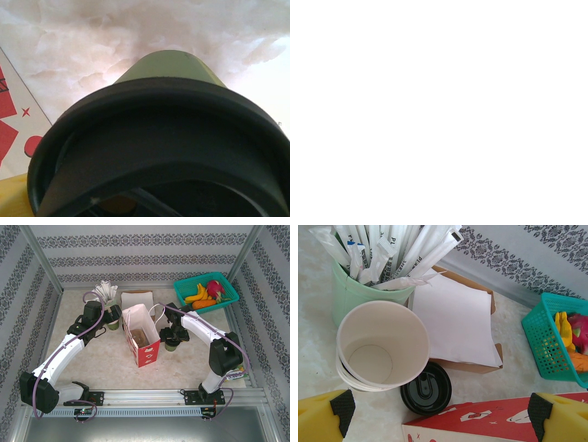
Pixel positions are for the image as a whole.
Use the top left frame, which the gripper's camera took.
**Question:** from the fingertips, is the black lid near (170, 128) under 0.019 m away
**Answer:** no

